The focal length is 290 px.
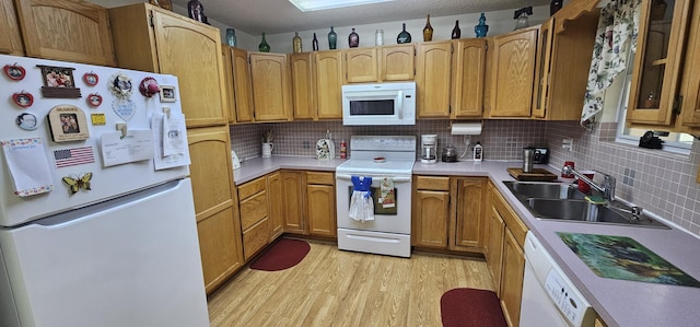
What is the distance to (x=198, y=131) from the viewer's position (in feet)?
6.42

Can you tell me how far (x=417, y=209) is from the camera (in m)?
2.70

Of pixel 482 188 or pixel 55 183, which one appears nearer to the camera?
pixel 55 183

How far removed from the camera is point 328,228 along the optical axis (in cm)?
298

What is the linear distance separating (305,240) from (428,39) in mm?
2405

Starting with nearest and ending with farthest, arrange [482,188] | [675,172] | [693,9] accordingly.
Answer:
1. [693,9]
2. [675,172]
3. [482,188]

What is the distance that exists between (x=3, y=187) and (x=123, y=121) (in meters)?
0.43

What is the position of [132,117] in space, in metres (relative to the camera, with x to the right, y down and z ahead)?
(-0.97, -0.21, 1.29)

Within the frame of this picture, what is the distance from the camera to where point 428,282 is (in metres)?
2.35

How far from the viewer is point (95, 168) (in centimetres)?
114

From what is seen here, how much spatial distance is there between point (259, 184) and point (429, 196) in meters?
1.57

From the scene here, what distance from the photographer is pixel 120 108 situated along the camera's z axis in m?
1.24

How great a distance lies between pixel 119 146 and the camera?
1.22m

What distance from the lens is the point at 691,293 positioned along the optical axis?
0.84m

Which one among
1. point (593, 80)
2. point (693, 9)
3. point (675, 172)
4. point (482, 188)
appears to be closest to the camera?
point (693, 9)

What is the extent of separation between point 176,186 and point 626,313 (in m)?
1.83

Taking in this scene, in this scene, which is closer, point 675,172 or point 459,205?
point 675,172

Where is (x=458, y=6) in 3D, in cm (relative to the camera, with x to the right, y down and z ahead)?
(96, -140, 255)

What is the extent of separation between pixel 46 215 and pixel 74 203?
8 centimetres

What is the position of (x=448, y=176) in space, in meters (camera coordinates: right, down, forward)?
(0.88, 0.12, 2.57)

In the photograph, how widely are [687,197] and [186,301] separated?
95.9 inches

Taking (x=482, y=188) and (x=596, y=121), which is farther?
(x=482, y=188)

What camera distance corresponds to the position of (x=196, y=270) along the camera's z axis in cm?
164
